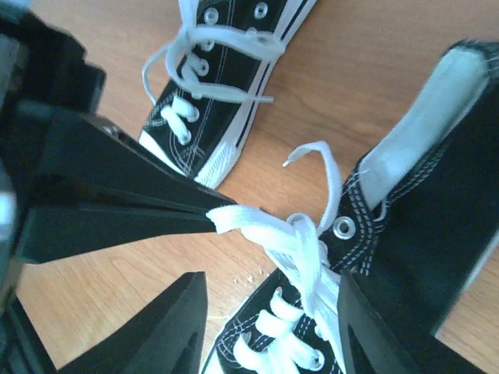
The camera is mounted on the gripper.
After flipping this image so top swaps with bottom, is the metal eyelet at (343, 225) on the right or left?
right

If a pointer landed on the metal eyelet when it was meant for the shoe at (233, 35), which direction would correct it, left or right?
left

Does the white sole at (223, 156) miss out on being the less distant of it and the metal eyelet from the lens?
yes

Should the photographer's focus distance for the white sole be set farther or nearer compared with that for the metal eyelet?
farther

